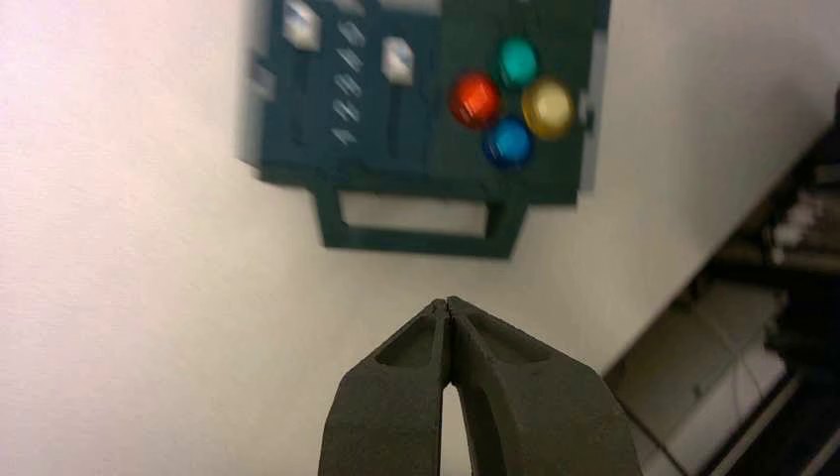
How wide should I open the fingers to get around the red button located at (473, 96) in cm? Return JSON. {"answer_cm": 3.0}
